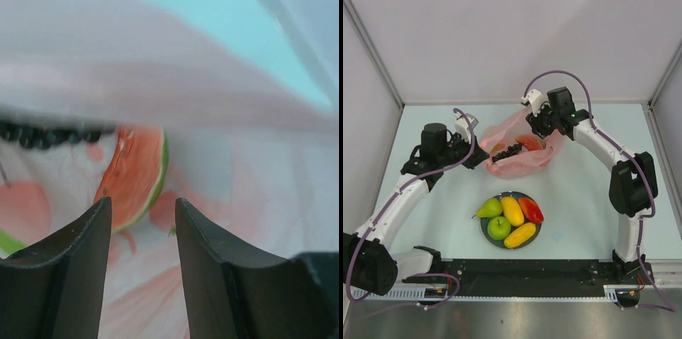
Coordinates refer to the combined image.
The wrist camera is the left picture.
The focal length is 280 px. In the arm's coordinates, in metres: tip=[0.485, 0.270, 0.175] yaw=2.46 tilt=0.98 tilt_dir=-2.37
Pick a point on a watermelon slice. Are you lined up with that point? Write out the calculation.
Watermelon slice: at (140, 177)
Where the gripper would land if lowered straight down: (119, 197)
Gap right in the picture ~ 0.021 m
Gap up in the picture ~ 0.021 m
Picture right, in the arm's axes = (cos(yaw), sin(yaw)) = (cos(2.46), sin(2.46)) = (-0.777, 0.630)
Picture up, in the arm's axes = (-sin(yaw), cos(yaw)) = (-0.630, -0.777)
Move = gap right * picture right + gap up * picture up = 0.021 * (-0.777, 0.630) + 0.021 * (-0.630, -0.777) = (-0.030, -0.003) m
Goal = tip + move = (0.485, 0.270) + (-0.030, -0.003) = (0.455, 0.267) m
Distance to move = sqrt((-0.030)**2 + (-0.003)**2) = 0.030 m
Lined up (within 0.02 m)? 0.030 >= 0.02, so no
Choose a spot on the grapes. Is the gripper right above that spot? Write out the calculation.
Grapes: at (22, 130)
Where the gripper would land if lowered straight down: (119, 197)
Gap right in the picture ~ -0.097 m
Gap up in the picture ~ 0.067 m
Picture right, in the arm's axes = (cos(yaw), sin(yaw)) = (cos(2.46), sin(2.46)) = (-0.777, 0.630)
Picture up, in the arm's axes = (-sin(yaw), cos(yaw)) = (-0.630, -0.777)
Move = gap right * picture right + gap up * picture up = -0.097 * (-0.777, 0.630) + 0.067 * (-0.630, -0.777) = (0.033, -0.113) m
Goal = tip + move = (0.485, 0.270) + (0.033, -0.113) = (0.518, 0.157) m
Distance to move = sqrt(0.033**2 + (-0.113)**2) = 0.118 m
Lined up (within 0.02 m)? 0.118 >= 0.02, so no
